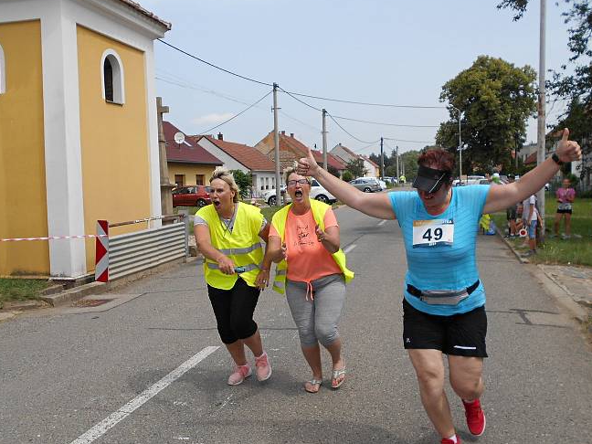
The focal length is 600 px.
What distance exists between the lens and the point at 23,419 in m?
4.52

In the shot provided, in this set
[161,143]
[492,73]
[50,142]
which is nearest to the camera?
[50,142]

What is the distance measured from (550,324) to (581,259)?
593cm

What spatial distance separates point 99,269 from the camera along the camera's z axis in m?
10.5

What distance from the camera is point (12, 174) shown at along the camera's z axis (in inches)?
424

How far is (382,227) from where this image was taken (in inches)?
908

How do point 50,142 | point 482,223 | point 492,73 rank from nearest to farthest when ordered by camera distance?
1. point 50,142
2. point 482,223
3. point 492,73

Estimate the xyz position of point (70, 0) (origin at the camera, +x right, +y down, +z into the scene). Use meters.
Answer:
(-4.05, -3.98, 10.62)

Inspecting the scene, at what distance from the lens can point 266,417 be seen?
439cm

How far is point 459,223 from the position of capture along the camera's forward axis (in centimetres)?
355

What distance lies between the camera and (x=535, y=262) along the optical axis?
42.0 ft

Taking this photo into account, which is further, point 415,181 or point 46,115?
point 46,115

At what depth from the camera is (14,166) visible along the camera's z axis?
1076 centimetres

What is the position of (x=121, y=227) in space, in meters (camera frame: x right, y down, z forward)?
(-3.66, 0.10, 12.57)

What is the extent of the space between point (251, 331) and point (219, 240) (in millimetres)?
768

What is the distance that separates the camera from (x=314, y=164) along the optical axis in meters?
4.01

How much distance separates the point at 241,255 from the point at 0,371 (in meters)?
2.90

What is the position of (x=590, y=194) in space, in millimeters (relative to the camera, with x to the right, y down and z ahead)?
(21035, -1995, 42644)

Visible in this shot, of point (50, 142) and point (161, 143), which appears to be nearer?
point (50, 142)

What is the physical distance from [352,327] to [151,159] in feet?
26.6

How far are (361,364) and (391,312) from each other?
232 cm

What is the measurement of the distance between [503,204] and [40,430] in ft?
11.5

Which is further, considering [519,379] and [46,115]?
[46,115]
